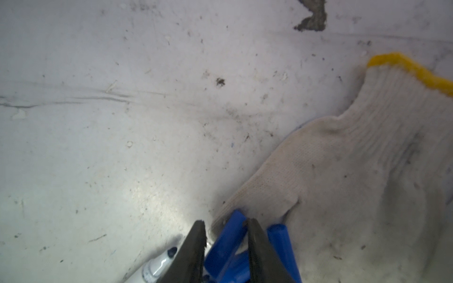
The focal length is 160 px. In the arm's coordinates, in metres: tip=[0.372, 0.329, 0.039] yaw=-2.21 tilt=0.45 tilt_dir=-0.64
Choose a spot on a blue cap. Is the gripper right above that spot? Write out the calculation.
Blue cap: at (228, 240)
Spot straight below the gripper: (222, 224)
Error right in the image ≈ 0.003 m
Error up in the image ≈ -0.008 m
Image right, in the arm's axes = (cos(yaw), sin(yaw)) = (cos(-2.21), sin(-2.21)) = (-0.597, -0.803)
Image up, in the arm's axes = (-sin(yaw), cos(yaw)) = (0.803, -0.597)
Move = error right × image right + error up × image up = 0.003 × (-0.597, -0.803) + (-0.008) × (0.803, -0.597) = (-0.008, 0.002) m
Target = tip + move = (0.372, 0.329) + (-0.008, 0.002) = (0.364, 0.331) m
Length of the move = √((-0.008)² + 0.002²) = 0.008 m
Lined up (within 0.02 m)? 0.008 < 0.02, so yes
